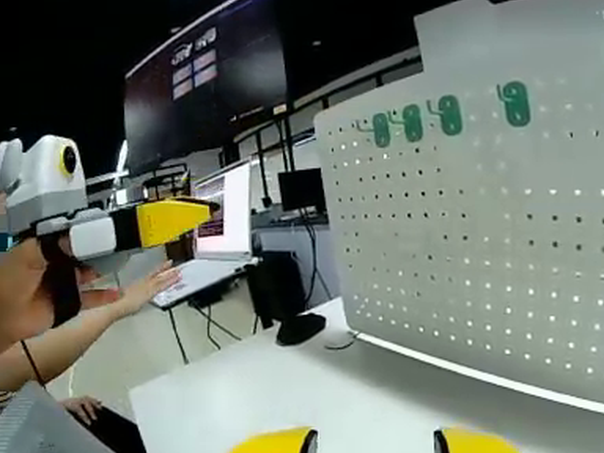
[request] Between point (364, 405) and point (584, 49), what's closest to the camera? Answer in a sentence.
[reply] Comparing how far point (364, 405) and point (584, 49) are from the camera, the nearer is point (584, 49).
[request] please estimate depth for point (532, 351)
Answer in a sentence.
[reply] In camera coordinates, point (532, 351) has a depth of 10.7 inches.
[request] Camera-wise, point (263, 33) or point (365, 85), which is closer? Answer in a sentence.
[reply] In the comparison between point (263, 33) and point (365, 85), the closer to the camera is point (263, 33).
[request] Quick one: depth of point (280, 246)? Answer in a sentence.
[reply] Point (280, 246) is at a depth of 116.8 inches.
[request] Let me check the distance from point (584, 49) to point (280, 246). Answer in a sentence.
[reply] The estimated distance from point (280, 246) to point (584, 49) is 111.8 inches.
